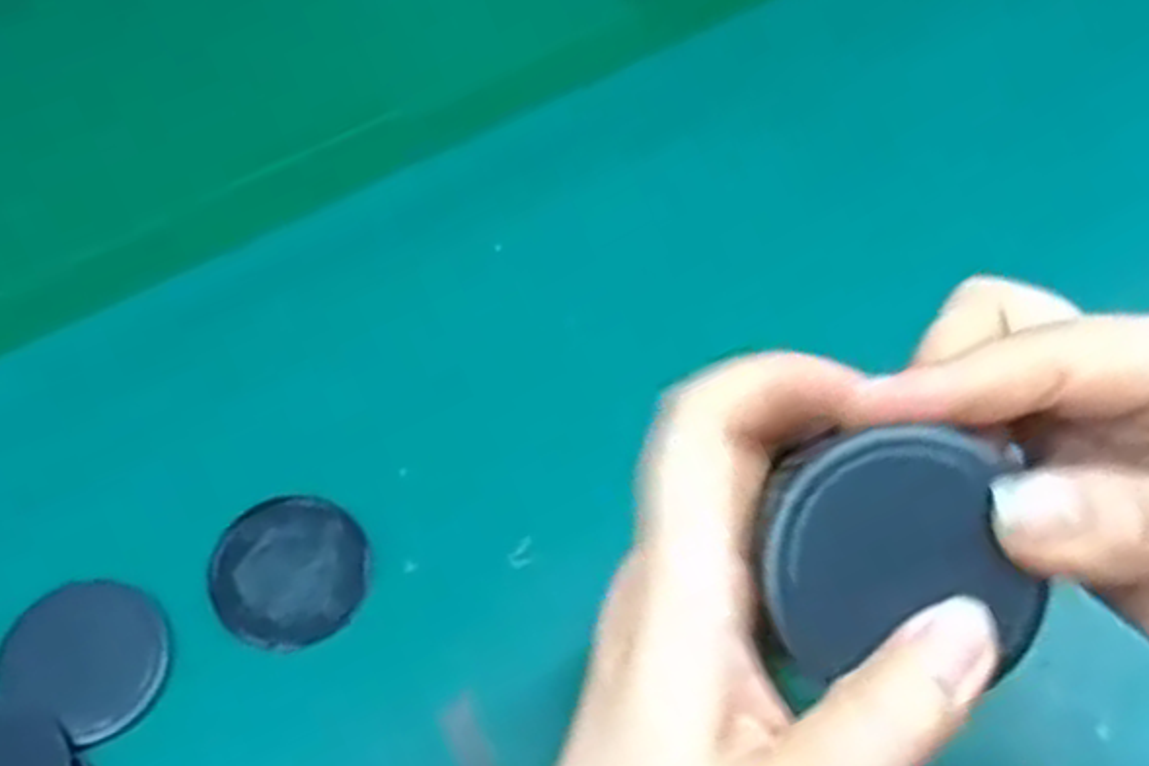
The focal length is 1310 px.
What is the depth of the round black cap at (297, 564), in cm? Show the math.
Endpoints: (206, 575), (369, 575)
Real size ≈ 5.2 cm
Size in pixels = 369 − 206 = 163 px
Distance = focal length × real size ÷ size in pixels = 1310 × 5.2 ÷ 163 = 41.8 cm
